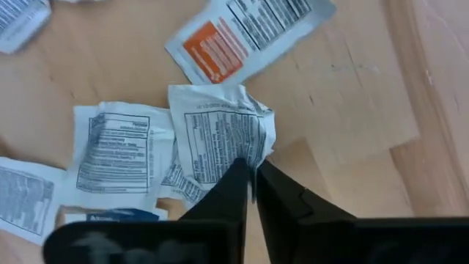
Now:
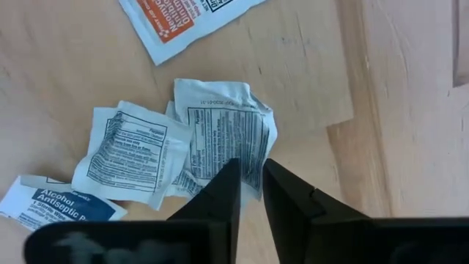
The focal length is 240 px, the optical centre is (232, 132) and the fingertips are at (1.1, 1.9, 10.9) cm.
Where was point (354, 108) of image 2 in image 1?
[419, 126]
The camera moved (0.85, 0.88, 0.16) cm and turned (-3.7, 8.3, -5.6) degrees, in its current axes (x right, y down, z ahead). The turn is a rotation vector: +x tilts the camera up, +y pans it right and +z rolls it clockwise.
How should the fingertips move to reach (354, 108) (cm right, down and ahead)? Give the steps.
Match in image 1: (419, 126)
Lens distortion: small
With the camera's turn undone = (419, 126) rotated by (3.7, -8.3, 5.6) degrees = (369, 127)
Shift in y = 127 - 108 = 19 px
Pixels from centre = 127 - 132 = -5 px
Depth = (focal length × move down - pixels from centre × move ahead) / shift = (240 × 0.88 - (-5) × 0.16) / 19 = (211.2 - (-0.8)) / 19 = 212 / 19 = 11.2 cm
Right of the camera = (x - centre x) × depth / focal length = (354 - 232) × 11.2 / 240 = 5.7 cm
Down from the camera = (y - centre y) × depth / focal length = (108 - 132) × 11.2 / 240 = -1.1 cm
Offset = (right, down, depth) - fingertips = (5.7, -1.1, 11.2) - (1.1, 1.9, 10.9) = (4.6, -3.0, 0.3) cm
Would closing now pinch that exact spot? no
